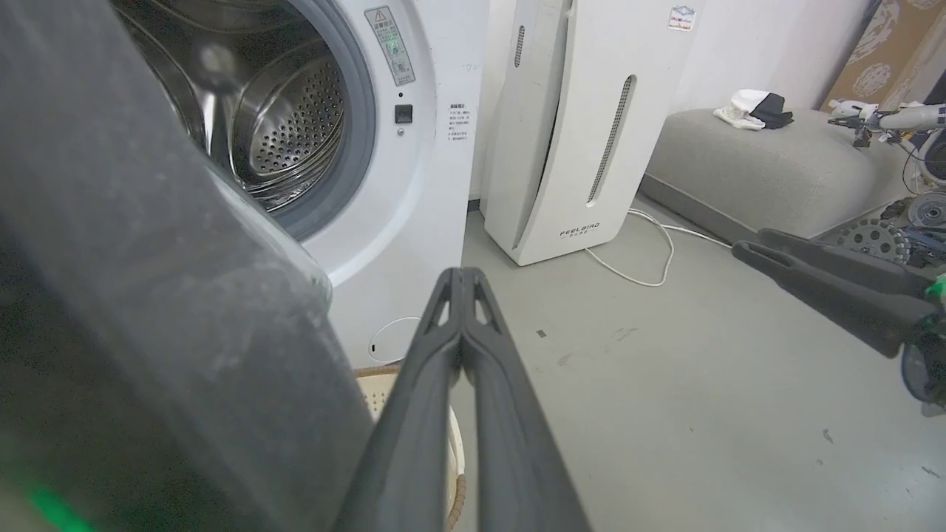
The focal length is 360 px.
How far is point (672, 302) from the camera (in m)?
0.957
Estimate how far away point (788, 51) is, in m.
1.433
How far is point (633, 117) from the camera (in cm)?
83.3
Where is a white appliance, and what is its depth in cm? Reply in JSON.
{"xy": [599, 50], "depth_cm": 68.6}
